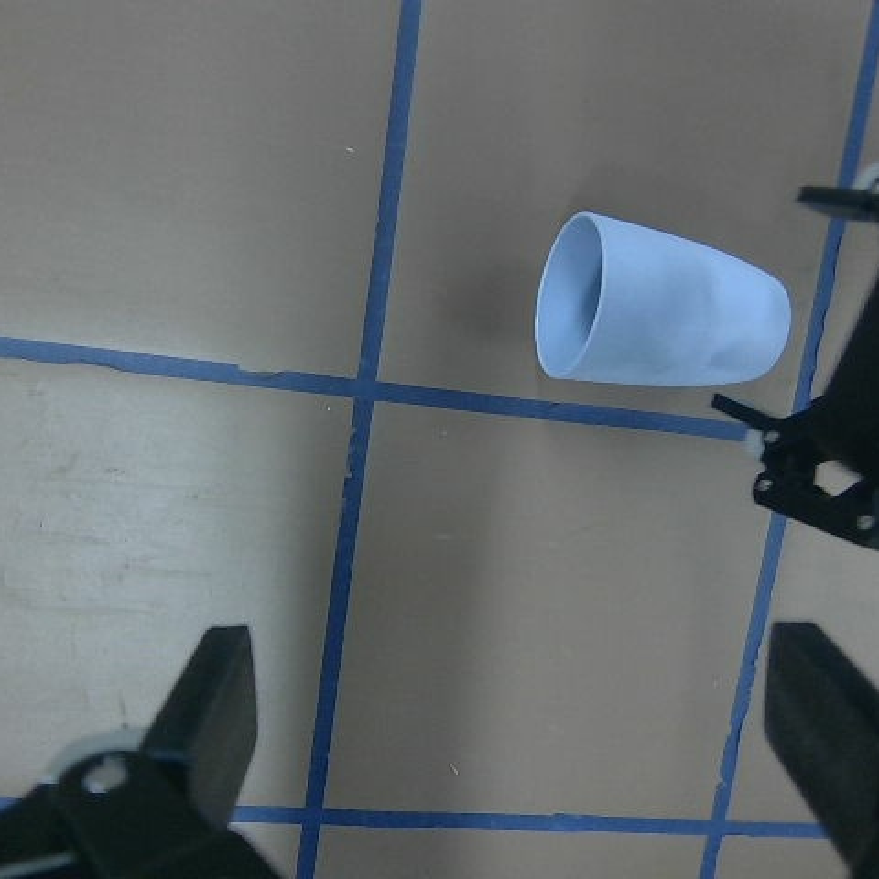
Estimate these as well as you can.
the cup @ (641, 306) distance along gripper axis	233 millimeters
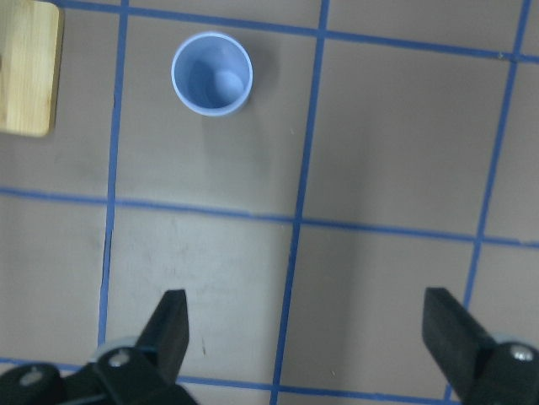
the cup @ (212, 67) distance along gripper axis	345 millimeters
